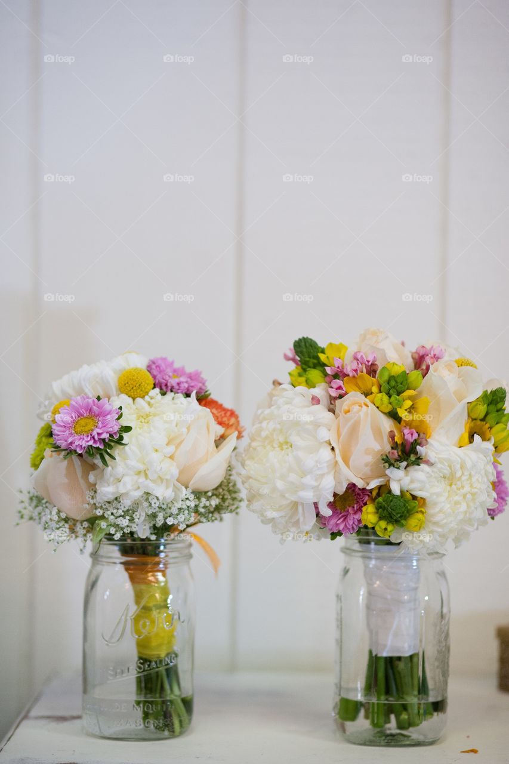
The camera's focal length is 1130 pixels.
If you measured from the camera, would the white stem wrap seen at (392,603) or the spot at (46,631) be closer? The white stem wrap seen at (392,603)
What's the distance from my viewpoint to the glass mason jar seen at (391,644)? 94.4 cm
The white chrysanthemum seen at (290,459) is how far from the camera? 90.4 cm
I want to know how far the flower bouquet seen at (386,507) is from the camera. 89.1 cm
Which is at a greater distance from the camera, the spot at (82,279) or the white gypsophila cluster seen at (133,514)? The spot at (82,279)
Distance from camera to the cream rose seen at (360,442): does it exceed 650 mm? Yes
